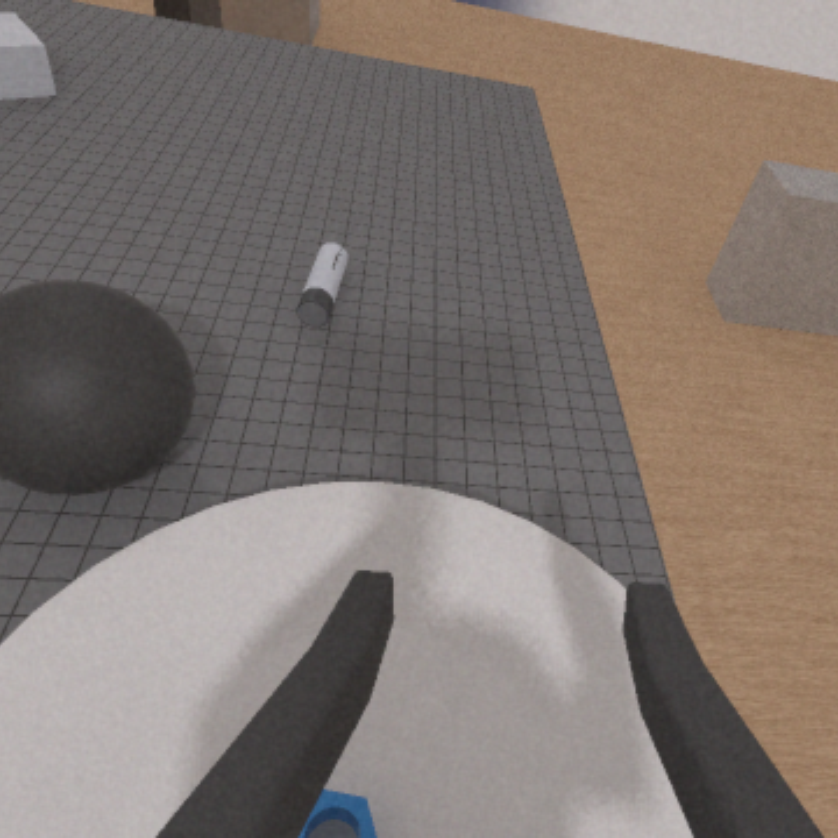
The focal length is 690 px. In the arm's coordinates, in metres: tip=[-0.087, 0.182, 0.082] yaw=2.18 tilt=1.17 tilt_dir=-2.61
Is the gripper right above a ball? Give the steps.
Ball: at (68, 387)
Where the gripper would land if it went straight down: (440, 778)
Gap right in the image ≈ -0.116 m
Gap up in the image ≈ 0.070 m
Image right, in the arm's axes = (cos(yaw), sin(yaw)) = (cos(2.18), sin(2.18)) = (-0.572, 0.820)
Image up, in the arm's axes = (-sin(yaw), cos(yaw)) = (-0.820, -0.572)
Move = gap right × image right + gap up × image up = -0.116 × (-0.572, 0.820) + 0.070 × (-0.820, -0.572) = (0.009, -0.135) m
Goal = tip + move = (-0.087, 0.182) + (0.009, -0.135) = (-0.078, 0.047) m
Length of the move = √(0.009² + (-0.135)²) = 0.135 m
Lined up (within 0.02 m)? 0.135 ≥ 0.02, so no
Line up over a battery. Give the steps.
Battery: at (322, 285)
Where the gripper would land if it went straight down: (440, 778)
Gap right in the image ≈ -0.077 m
Gap up in the image ≈ 0.197 m
Image right, in the arm's axes = (cos(yaw), sin(yaw)) = (cos(2.18), sin(2.18)) = (-0.572, 0.820)
Image up, in the arm's axes = (-sin(yaw), cos(yaw)) = (-0.820, -0.572)
Move = gap right × image right + gap up × image up = -0.077 × (-0.572, 0.820) + 0.197 × (-0.820, -0.572) = (-0.117, -0.176) m
Goal = tip + move = (-0.087, 0.182) + (-0.117, -0.176) = (-0.204, 0.006) m
Length of the move = √((-0.117)² + (-0.176)²) = 0.211 m
Lined up already (within 0.02 m)? 0.211 ≥ 0.02, so no
